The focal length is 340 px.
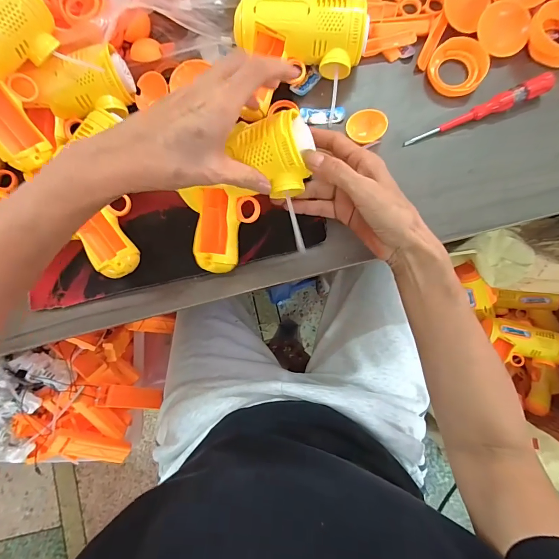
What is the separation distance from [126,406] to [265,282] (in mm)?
350

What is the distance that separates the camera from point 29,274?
22.9cm

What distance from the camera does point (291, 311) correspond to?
1.04 meters

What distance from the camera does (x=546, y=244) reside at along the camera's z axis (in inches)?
21.06

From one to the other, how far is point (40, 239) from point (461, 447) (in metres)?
0.38

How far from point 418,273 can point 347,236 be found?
0.288 ft

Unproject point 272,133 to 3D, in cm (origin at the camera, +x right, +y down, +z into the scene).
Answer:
(-0.6, -11.9, 27.5)

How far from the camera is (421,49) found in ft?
1.21

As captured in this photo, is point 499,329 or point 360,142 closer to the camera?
point 360,142

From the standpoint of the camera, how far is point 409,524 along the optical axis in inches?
9.07

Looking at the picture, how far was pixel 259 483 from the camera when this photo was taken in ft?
0.84

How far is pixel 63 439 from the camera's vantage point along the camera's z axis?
47.7 centimetres

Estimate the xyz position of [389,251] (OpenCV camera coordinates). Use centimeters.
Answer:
(9.9, -2.5, 30.3)

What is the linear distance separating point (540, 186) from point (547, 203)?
0.063 feet

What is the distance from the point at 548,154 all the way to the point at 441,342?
242mm

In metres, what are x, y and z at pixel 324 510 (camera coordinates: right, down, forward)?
(0.031, 0.161, 0.235)

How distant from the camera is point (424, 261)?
0.928ft

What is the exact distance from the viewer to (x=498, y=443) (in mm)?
283

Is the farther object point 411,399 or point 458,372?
point 411,399

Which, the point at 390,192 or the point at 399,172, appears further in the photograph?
the point at 399,172

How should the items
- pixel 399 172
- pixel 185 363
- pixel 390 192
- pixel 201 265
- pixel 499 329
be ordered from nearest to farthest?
pixel 390 192 < pixel 201 265 < pixel 399 172 < pixel 185 363 < pixel 499 329

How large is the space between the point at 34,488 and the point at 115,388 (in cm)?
82.8

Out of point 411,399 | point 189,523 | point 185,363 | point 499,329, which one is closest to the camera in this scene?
point 189,523
